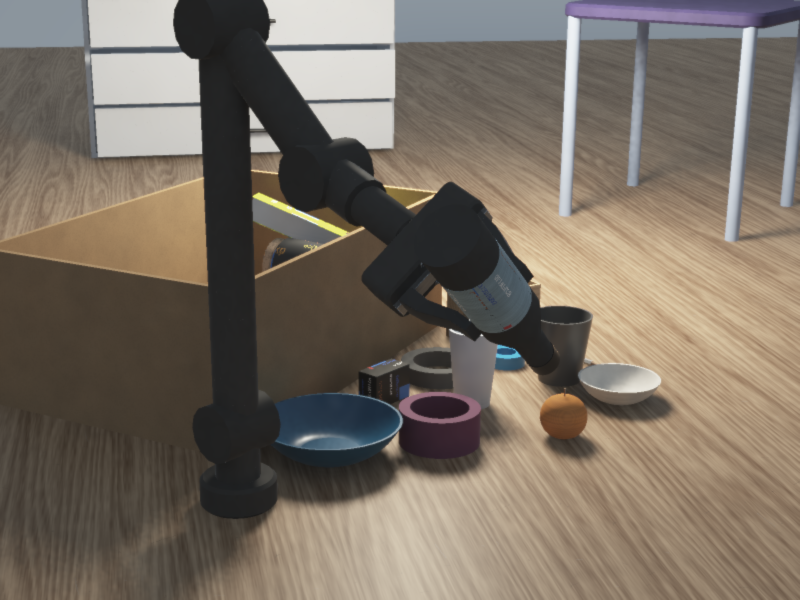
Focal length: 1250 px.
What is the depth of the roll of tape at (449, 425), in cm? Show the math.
True span ≈ 9.6 cm
Opposite edges: (402, 425), (479, 425)
Span in the image = 479 - 402 = 77 px
Distance = focal length · true span / span in the image = 1250 · 9.6 / 77 = 155.8 cm
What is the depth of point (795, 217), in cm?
278.8
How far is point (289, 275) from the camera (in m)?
1.601
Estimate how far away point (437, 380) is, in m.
1.778
